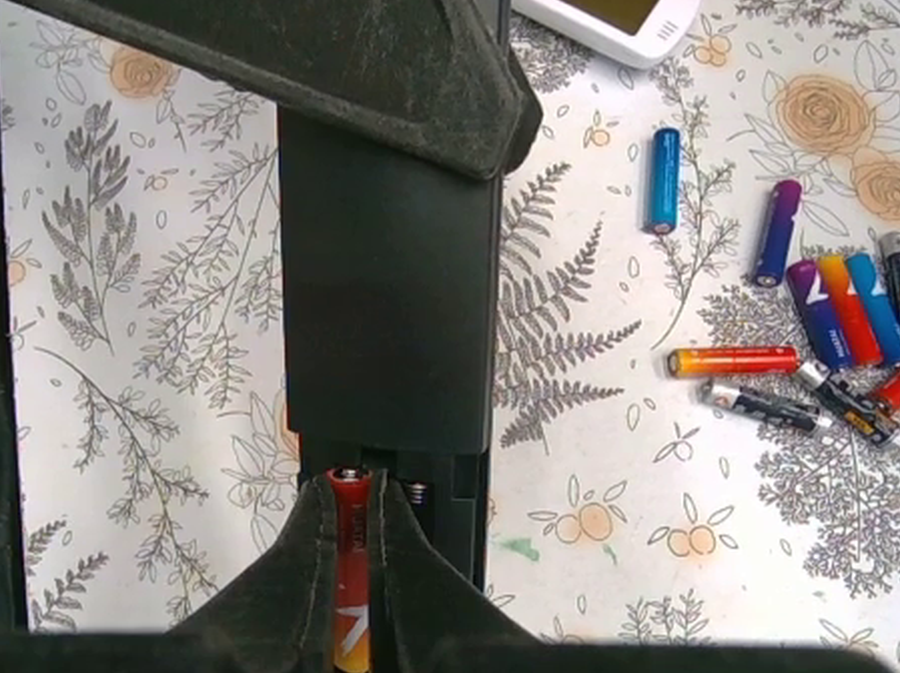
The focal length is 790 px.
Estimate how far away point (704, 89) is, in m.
0.324
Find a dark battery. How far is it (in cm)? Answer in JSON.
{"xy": [752, 403], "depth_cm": 27.4}
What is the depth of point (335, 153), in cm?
12.8
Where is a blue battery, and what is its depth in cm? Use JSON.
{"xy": [868, 283], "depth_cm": 28.5}
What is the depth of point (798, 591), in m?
0.263
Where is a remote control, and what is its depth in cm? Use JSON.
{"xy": [614, 3], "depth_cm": 31.3}
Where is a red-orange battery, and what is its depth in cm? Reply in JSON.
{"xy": [864, 347], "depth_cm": 27.8}
